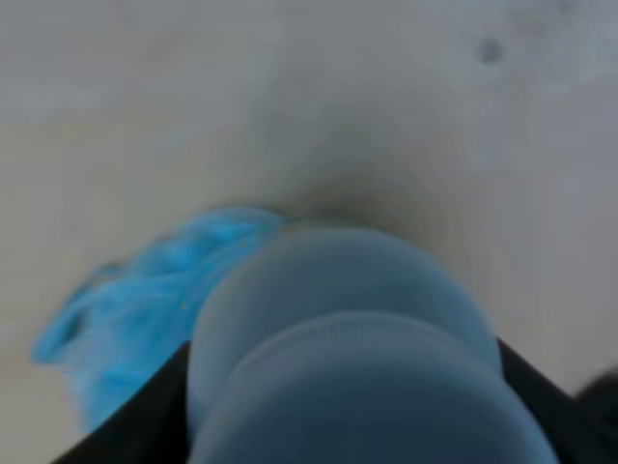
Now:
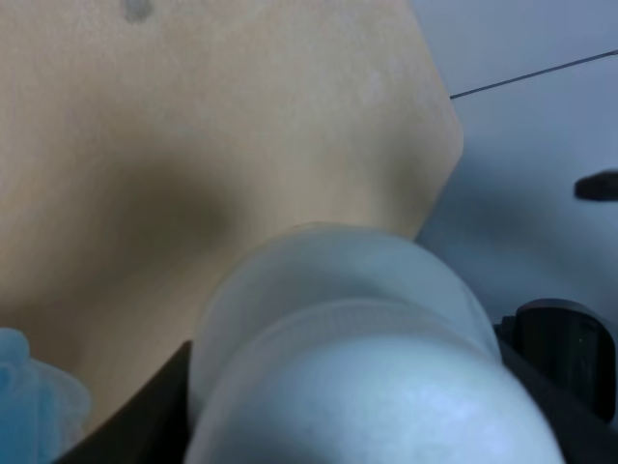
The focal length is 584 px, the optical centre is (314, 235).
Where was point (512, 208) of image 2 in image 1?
out of view
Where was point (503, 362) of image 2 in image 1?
on the gripper
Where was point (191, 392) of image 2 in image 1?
on the gripper
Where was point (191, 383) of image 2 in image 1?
on the gripper
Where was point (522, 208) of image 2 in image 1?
out of view
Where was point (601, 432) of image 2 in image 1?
on the gripper
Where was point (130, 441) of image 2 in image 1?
on the gripper
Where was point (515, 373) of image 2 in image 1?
on the gripper
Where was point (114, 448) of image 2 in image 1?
on the gripper
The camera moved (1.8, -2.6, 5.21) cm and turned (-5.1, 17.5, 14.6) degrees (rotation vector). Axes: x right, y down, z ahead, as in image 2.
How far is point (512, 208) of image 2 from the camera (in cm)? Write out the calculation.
Match in image 1: out of view, so can't triangulate
Depth: about 64.5 cm
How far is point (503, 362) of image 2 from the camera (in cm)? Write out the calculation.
Match in image 1: it moves with the camera, so can't triangulate
Depth: about 10.6 cm
